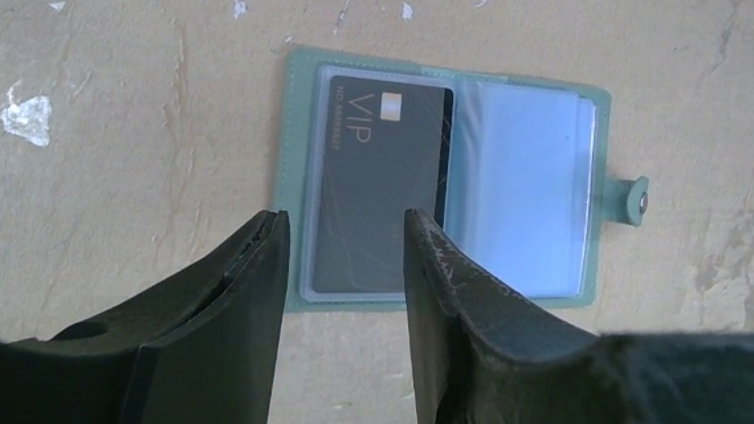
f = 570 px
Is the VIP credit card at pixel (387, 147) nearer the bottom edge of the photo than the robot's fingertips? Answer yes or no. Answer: No.
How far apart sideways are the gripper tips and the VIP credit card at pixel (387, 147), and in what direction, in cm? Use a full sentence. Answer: The lateral offset of the VIP credit card at pixel (387, 147) from the gripper fingertips is 1.3 cm right.
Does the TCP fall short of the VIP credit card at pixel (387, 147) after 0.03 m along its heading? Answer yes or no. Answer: Yes.
